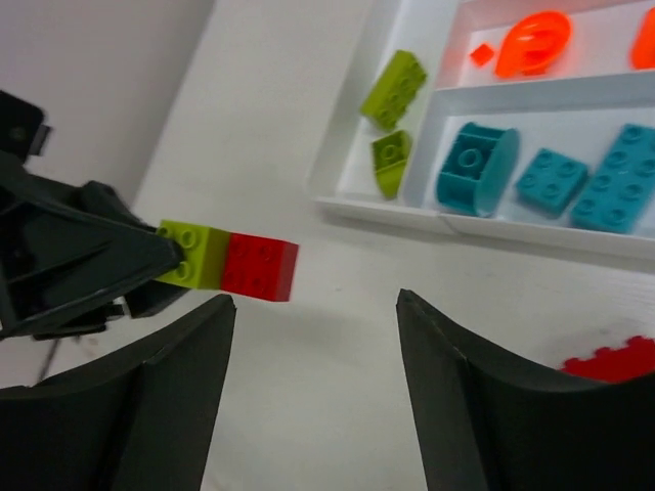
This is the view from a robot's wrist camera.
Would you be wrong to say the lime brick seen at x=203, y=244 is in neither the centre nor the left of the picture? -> Yes.
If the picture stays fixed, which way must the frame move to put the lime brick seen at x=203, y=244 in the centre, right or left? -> Left.
